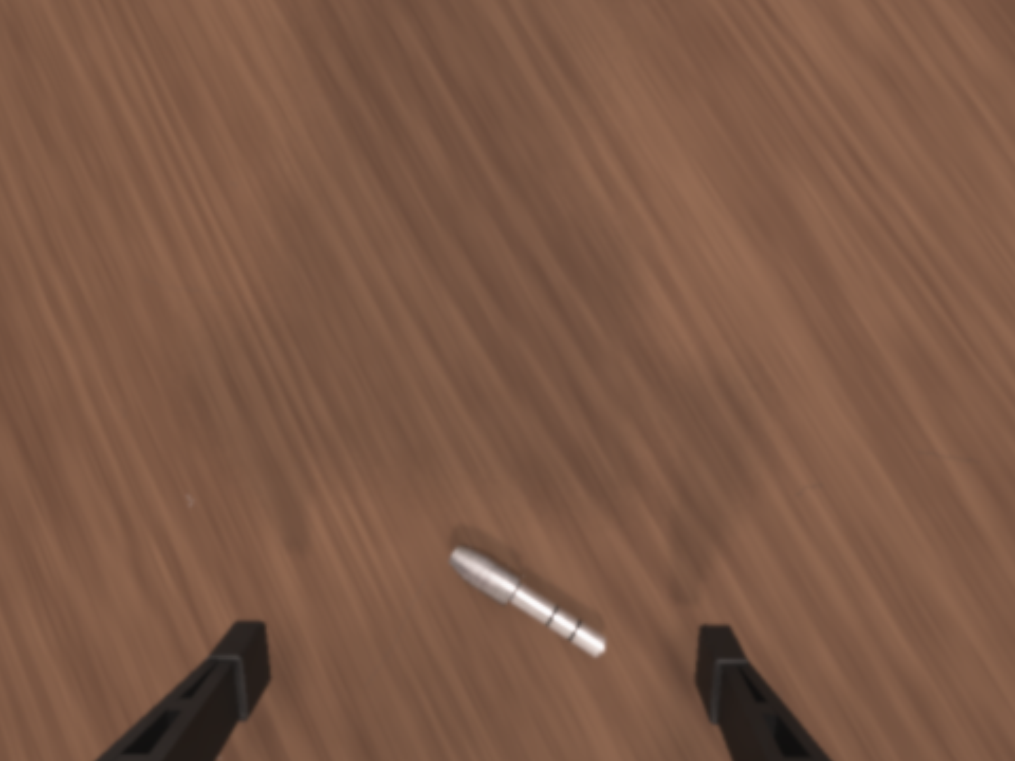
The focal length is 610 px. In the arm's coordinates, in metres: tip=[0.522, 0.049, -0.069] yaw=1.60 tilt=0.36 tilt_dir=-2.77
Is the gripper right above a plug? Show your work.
Plug: at (521, 597)
Spot straight below the gripper: (503, 620)
Gap right in the image ≈ 0.006 m
Gap up in the image ≈ 0.009 m
Image right, in the arm's axes = (cos(yaw), sin(yaw)) = (cos(1.60), sin(1.60)) = (-0.029, 1.000)
Image up, in the arm's axes = (-sin(yaw), cos(yaw)) = (-1.000, -0.029)
Move = gap right · image right + gap up · image up = 0.006 · (-0.029, 1.000) + 0.009 · (-1.000, -0.029) = (-0.009, 0.006) m
Target = tip + move = (0.522, 0.049) + (-0.009, 0.006) = (0.513, 0.055) m
Length of the move = √((-0.009)² + 0.006²) = 0.011 m
Lined up (within 0.02 m)? 0.011 < 0.02, so yes
